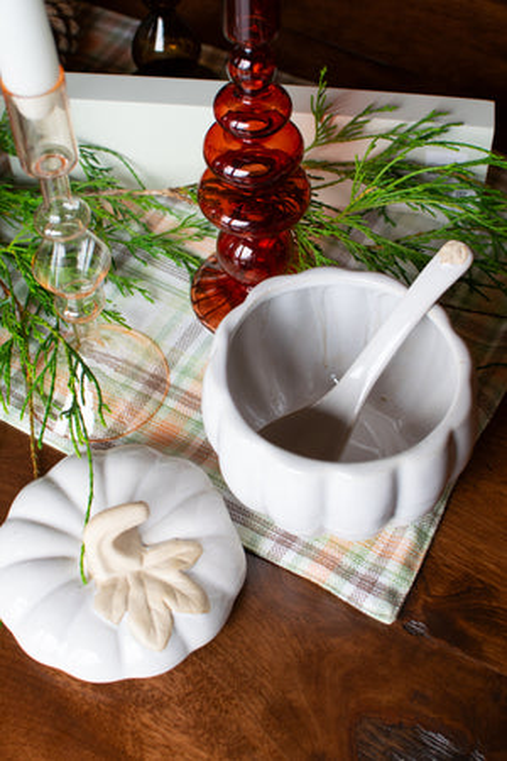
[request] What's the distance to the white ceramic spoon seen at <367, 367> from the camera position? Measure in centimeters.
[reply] Around 67.2 cm.
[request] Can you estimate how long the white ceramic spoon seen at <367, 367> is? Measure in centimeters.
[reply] About 13.0 cm, I think.
